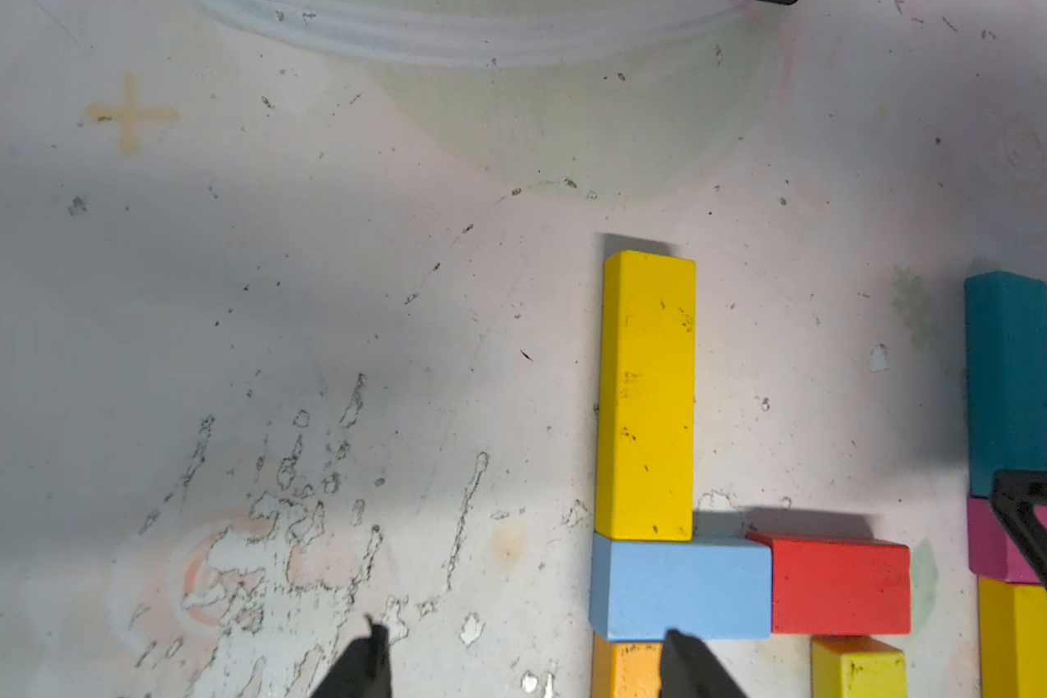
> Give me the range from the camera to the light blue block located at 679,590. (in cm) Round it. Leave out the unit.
18
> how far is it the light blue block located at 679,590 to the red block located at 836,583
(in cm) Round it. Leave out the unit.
6
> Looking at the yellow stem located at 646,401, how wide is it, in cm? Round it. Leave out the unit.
3
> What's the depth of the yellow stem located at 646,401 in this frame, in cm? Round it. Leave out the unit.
19
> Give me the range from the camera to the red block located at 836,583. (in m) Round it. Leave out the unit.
0.20
